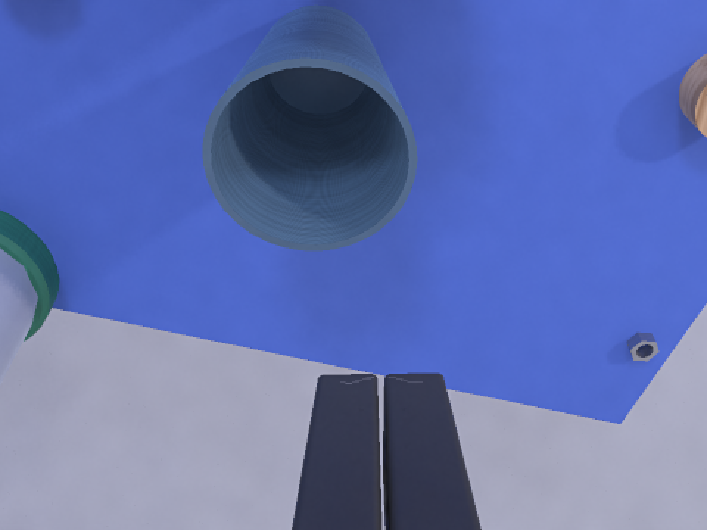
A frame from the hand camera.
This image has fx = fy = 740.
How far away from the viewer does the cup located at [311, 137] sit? 34.6 centimeters.
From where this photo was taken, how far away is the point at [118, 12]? The camera is 33.8 centimeters from the point at [118, 12].
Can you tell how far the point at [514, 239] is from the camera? Maybe 41.0 centimeters.
